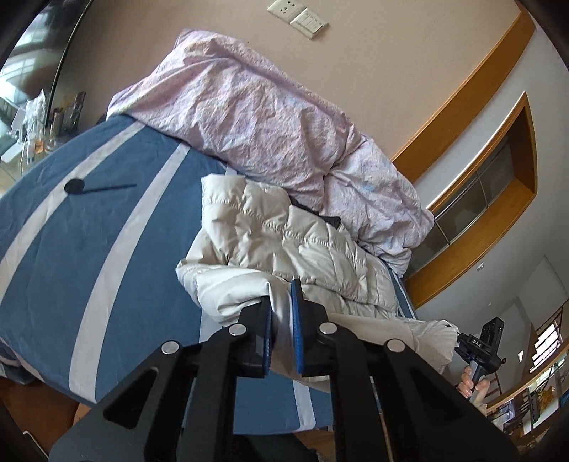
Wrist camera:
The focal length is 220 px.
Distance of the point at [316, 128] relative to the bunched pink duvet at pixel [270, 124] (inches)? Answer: Approximately 5.5 in.
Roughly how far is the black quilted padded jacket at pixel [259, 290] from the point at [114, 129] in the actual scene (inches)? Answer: I can't answer that: there isn't a black quilted padded jacket in the photo.
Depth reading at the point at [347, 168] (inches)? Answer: Approximately 25.4 in.
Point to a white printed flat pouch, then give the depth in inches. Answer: I'd need a view that shows the white printed flat pouch, and this one doesn't.
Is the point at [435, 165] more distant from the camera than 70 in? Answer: No.
